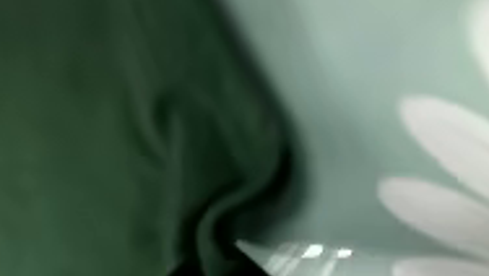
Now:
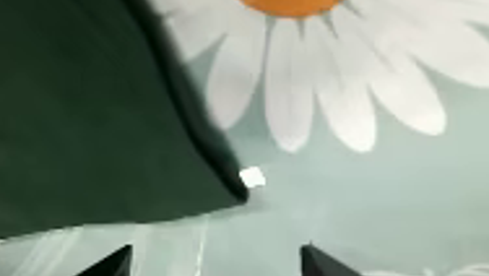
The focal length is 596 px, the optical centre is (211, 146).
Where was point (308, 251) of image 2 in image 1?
on the gripper
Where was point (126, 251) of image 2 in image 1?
on the gripper
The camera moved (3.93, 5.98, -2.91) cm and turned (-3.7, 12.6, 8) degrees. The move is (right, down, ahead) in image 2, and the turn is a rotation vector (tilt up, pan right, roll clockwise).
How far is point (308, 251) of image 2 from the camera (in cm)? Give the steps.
In image 1: it moves with the camera, so can't triangulate
Depth ≈ 19.0 cm
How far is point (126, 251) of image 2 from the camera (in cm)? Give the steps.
In image 1: it moves with the camera, so can't triangulate
Depth ≈ 18.9 cm
